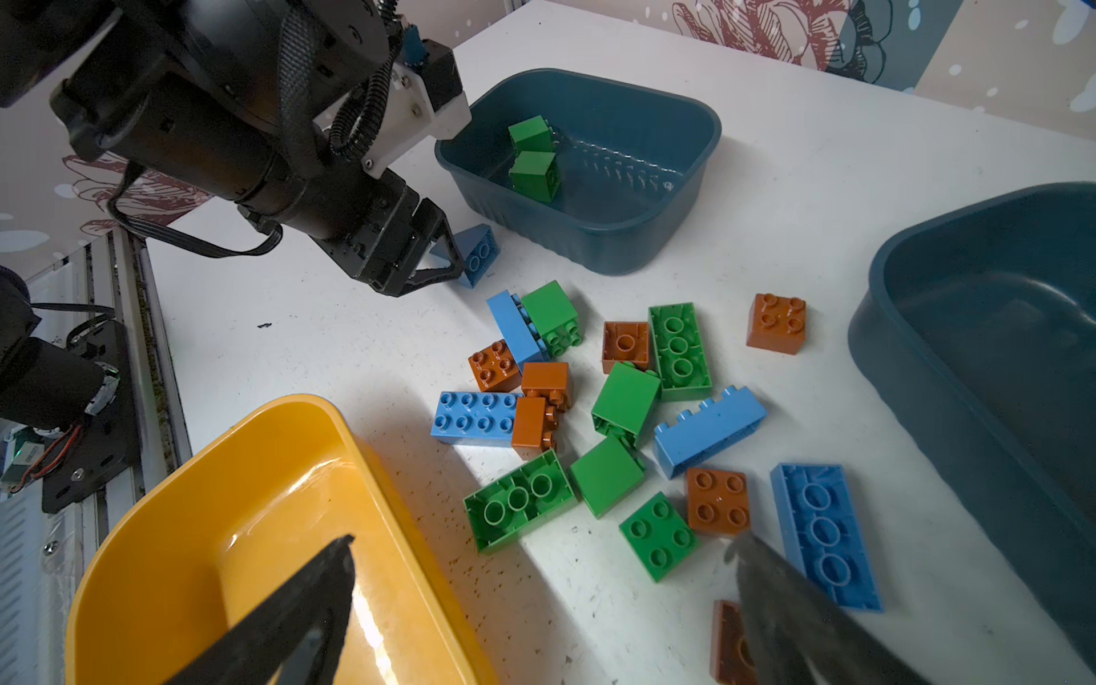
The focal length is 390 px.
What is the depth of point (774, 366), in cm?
26.9
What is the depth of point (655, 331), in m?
0.287
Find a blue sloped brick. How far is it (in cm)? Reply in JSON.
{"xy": [480, 254], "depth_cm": 35.3}
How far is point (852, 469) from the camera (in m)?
0.228
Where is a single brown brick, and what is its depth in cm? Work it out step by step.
Location: (777, 323)
Opposite edges: (774, 351), (782, 297)
Span in the image = sqrt((782 - 774)**2 + (351 - 297)**2) = 55 px
Real span ~ 3.7 cm
Depth = focal length * real span / span in the image = 390 * 3.7 / 55 = 26.2 cm
